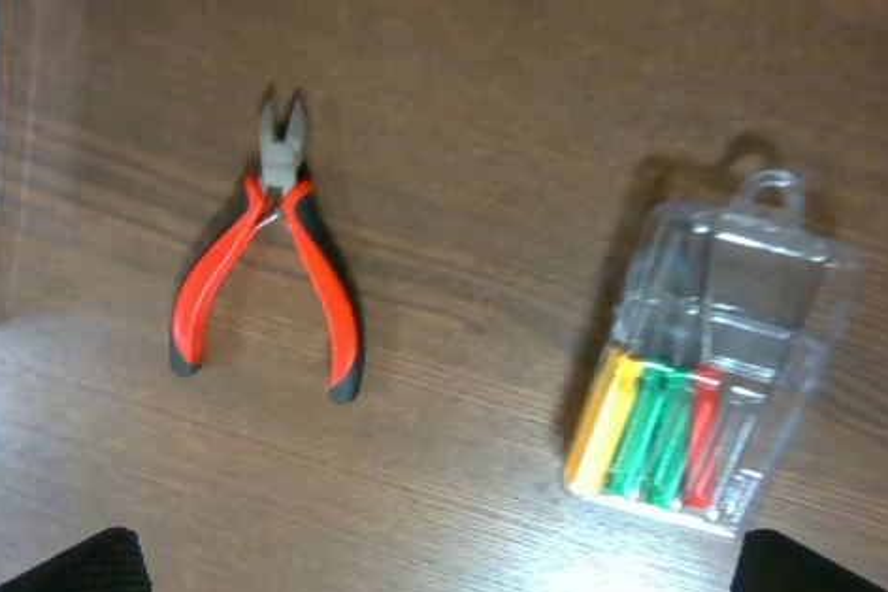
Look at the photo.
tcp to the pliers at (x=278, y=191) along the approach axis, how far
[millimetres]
To be level with the pliers at (x=278, y=191), the gripper must still advance 153 millimetres.

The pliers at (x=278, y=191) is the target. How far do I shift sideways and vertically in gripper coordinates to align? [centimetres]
The alignment correction needed for the pliers at (x=278, y=191) in the end effector's frame is 6 centimetres to the left and 3 centimetres up.

